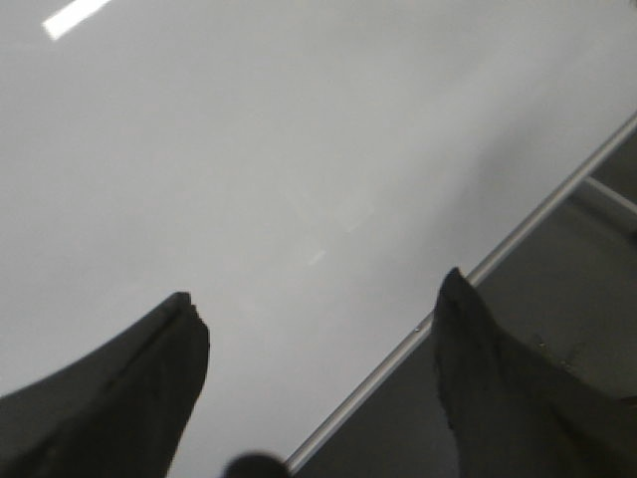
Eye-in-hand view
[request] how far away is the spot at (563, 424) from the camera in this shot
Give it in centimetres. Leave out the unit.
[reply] 6.7
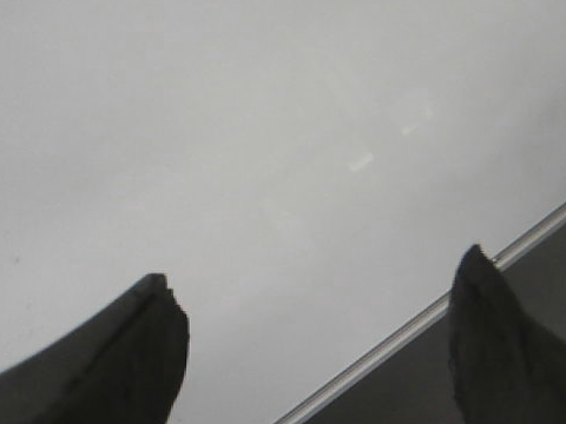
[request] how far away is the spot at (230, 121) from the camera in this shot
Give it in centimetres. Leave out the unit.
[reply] 30.9
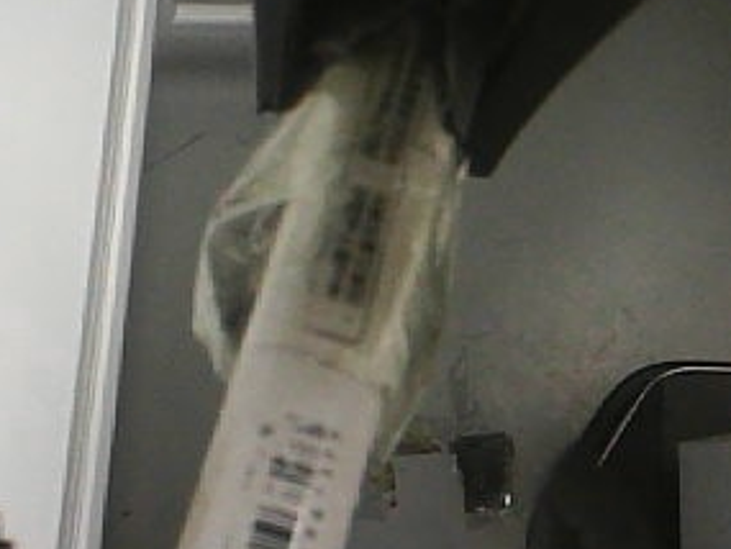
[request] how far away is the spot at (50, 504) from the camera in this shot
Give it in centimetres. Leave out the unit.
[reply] 39.1
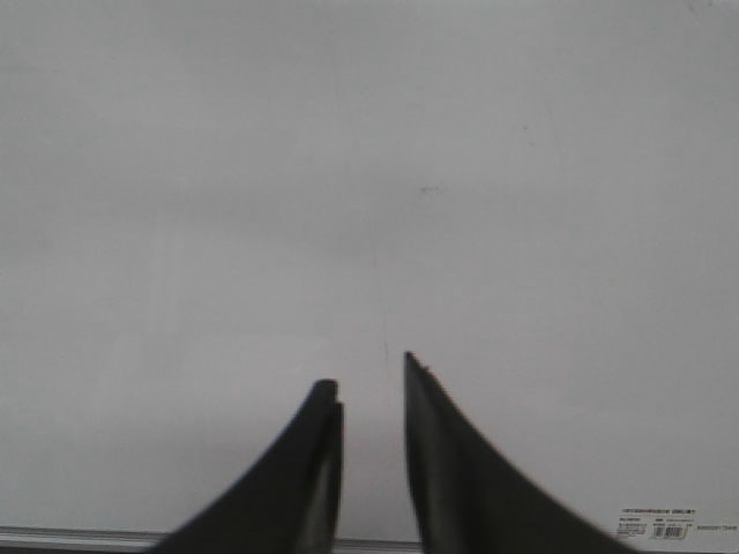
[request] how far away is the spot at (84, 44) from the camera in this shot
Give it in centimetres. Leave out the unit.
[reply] 26.2
